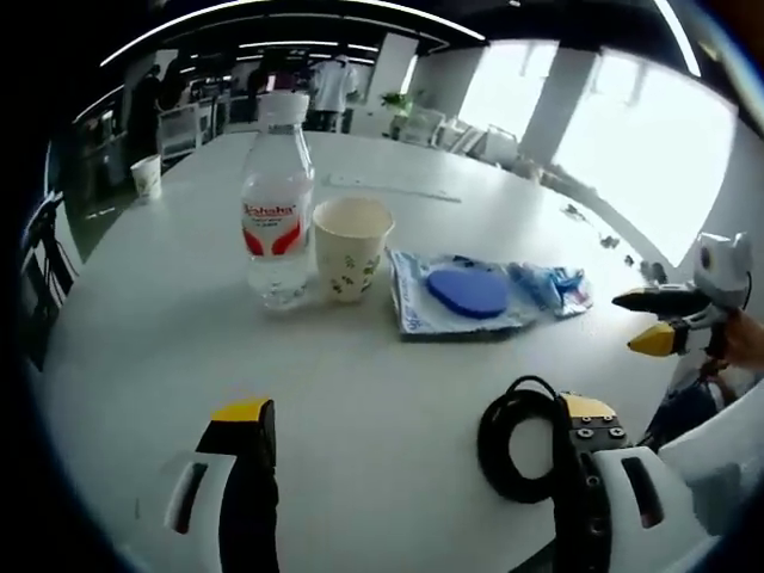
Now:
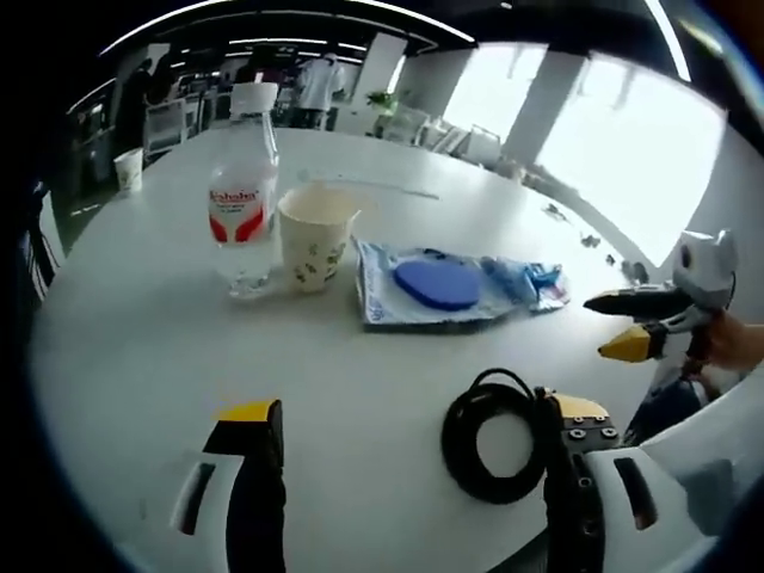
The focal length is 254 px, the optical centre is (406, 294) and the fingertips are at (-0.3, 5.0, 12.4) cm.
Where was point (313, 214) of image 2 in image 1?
[348, 227]
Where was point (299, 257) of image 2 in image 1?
[335, 269]
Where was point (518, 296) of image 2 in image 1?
[544, 302]
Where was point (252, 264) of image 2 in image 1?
[287, 276]
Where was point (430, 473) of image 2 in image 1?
[461, 476]
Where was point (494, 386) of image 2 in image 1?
[526, 392]
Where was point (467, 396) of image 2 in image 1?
[500, 402]
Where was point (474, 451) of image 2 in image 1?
[506, 454]
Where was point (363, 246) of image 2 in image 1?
[396, 256]
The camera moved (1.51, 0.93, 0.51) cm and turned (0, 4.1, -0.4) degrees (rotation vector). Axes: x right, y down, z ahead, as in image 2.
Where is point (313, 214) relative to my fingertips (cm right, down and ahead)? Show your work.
Match in image 1: (348, 227)
Lens distortion: too large to triangulate
Depth: about 21.3 cm
Right of the camera: about -8.6 cm
Down from the camera: about -7.4 cm
Offset = (right, down, depth) - fingertips = (-8.6, -7.4, 21.3) - (-0.3, 5.0, 12.4) = (-8.3, -12.4, 8.9) cm
Would closing now pinch that exact spot? no
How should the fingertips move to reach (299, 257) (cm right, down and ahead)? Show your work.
Match in image 1: (335, 269)
Lens distortion: too large to triangulate
Depth: about 19.1 cm
Right of the camera: about -8.7 cm
Down from the camera: about -3.0 cm
Offset = (right, down, depth) - fingertips = (-8.7, -3.0, 19.1) - (-0.3, 5.0, 12.4) = (-8.4, -8.0, 6.7) cm
Would closing now pinch that exact spot? no
